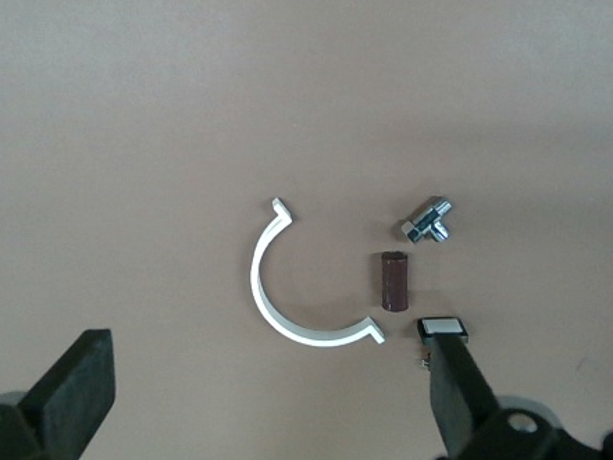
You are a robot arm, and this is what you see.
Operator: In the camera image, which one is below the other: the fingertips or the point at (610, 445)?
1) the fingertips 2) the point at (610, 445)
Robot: 2
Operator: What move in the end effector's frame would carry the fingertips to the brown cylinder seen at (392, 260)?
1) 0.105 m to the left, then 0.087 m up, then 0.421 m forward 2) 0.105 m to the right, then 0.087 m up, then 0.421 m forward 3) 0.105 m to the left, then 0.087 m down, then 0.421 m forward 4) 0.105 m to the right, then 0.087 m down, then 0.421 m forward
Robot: 4
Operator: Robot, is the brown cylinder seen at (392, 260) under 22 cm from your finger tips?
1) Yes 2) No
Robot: 2
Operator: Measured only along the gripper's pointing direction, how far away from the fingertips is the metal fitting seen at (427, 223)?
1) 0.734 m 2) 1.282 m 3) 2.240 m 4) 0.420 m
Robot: 4
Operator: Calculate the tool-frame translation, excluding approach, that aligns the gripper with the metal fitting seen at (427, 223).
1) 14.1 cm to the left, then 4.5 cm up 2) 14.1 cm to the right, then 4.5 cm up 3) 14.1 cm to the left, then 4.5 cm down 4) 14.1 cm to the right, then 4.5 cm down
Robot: 4
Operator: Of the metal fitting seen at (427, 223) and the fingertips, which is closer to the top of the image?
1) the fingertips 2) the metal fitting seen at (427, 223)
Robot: 2
